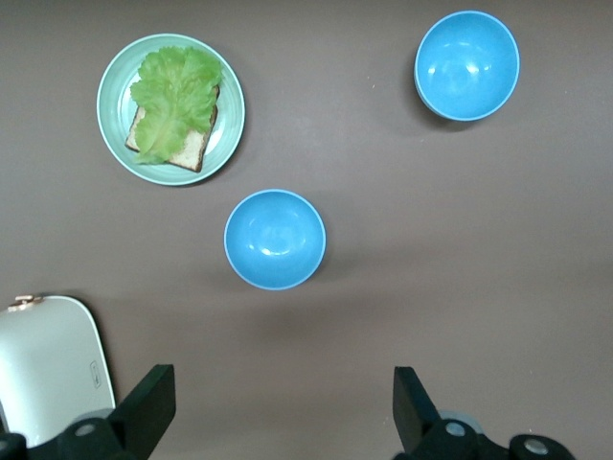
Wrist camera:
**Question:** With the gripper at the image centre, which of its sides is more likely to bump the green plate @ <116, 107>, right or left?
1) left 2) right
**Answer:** 1

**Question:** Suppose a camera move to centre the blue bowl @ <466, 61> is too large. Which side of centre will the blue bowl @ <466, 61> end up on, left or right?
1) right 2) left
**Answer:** 2

